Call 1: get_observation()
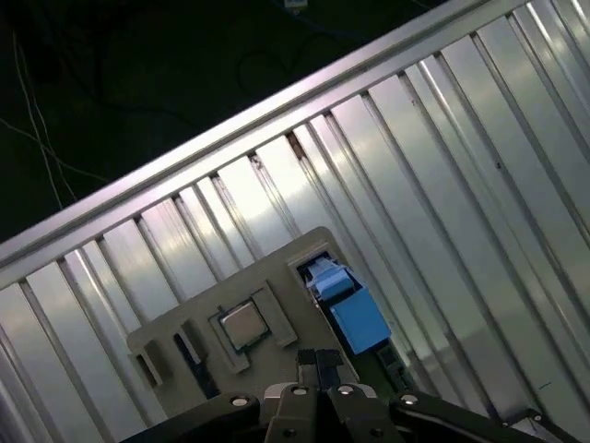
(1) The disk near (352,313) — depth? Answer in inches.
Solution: Approximately 6.9 inches.
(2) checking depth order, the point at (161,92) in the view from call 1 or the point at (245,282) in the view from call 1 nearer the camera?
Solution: Pretty sure it's the point at (245,282) in the view from call 1.
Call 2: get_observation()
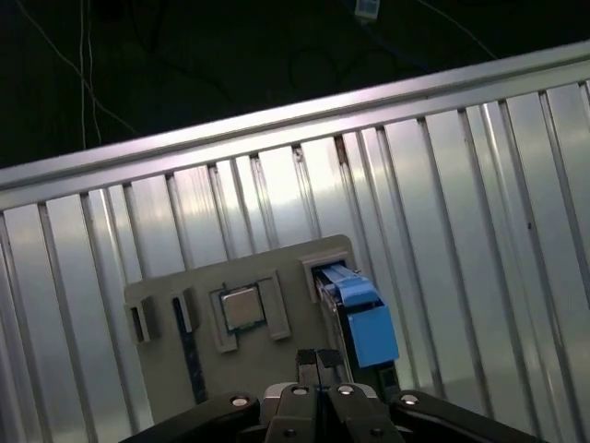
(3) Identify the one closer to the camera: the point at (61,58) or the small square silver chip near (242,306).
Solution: Should be the small square silver chip near (242,306).
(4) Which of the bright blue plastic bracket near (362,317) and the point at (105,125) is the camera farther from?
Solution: The point at (105,125) lies farther out.
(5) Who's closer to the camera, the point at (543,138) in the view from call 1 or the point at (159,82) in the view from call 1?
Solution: The point at (543,138) in the view from call 1, I think.
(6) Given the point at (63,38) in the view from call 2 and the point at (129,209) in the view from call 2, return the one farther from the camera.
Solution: My answer is the point at (63,38) in the view from call 2.
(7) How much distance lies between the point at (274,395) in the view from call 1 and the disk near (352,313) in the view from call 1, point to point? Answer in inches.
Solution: About 2.8 inches, straight-line.
